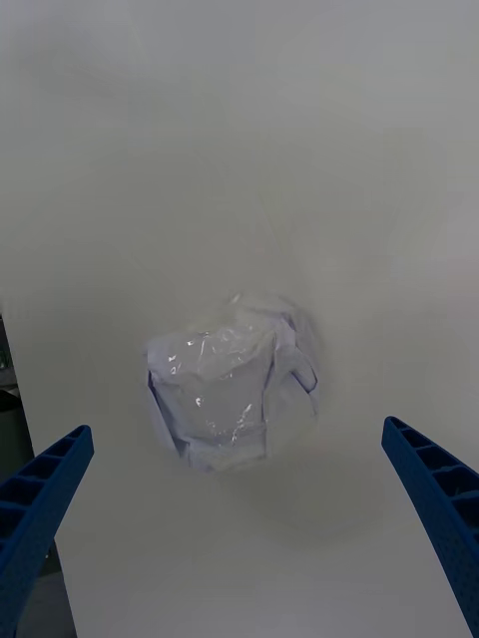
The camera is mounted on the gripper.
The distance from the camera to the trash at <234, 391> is 0.144 metres.
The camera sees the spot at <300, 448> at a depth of 0.201 metres.
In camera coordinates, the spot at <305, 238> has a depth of 0.210 metres.
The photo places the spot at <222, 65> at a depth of 0.223 metres.
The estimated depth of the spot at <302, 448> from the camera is 0.201 metres.
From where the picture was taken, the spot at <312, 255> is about 0.209 metres away.
